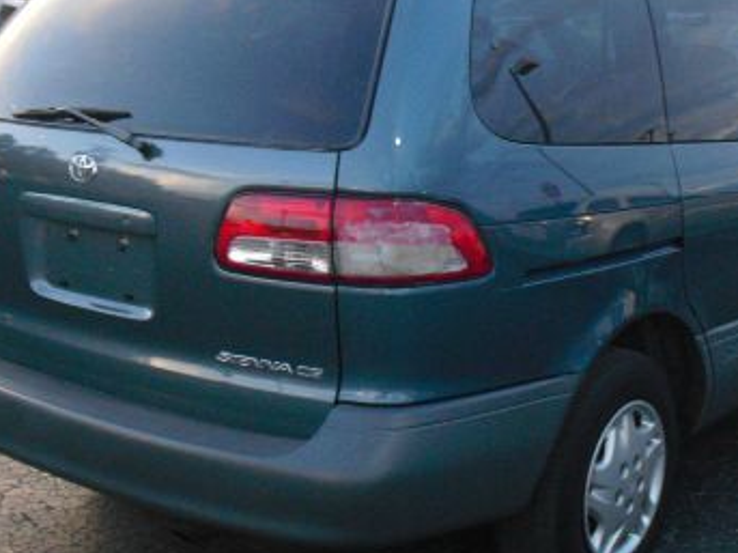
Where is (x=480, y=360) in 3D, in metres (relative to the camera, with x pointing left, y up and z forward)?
(-0.26, -0.20, 3.05)

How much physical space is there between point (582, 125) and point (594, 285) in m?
0.43

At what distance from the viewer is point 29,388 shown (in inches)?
137

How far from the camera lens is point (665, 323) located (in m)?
3.76

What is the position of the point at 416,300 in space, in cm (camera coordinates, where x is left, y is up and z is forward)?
(-11, -5, 292)

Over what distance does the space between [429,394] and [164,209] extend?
0.79m

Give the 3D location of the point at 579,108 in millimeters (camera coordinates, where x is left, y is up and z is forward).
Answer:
(-562, 447, 3401)

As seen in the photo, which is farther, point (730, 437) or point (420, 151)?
point (730, 437)

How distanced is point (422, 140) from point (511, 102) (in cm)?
36

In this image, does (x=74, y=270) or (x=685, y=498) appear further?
(x=685, y=498)

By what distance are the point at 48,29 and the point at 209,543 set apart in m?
1.61

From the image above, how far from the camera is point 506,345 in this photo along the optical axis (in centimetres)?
309

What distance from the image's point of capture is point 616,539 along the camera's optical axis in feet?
11.9

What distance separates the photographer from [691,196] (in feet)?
12.2

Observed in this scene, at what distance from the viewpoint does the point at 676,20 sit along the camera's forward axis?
3919mm

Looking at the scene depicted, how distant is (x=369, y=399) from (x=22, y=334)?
1.15m

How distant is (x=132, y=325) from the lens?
3.28m

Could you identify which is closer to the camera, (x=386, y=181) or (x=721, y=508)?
(x=386, y=181)

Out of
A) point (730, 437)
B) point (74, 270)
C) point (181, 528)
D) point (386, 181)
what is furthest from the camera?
point (730, 437)

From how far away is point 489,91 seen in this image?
10.2 feet

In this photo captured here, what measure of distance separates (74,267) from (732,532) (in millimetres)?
2211

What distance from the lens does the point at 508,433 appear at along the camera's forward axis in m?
3.12

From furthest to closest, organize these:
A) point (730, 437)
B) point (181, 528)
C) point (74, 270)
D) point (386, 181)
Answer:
point (730, 437), point (181, 528), point (74, 270), point (386, 181)
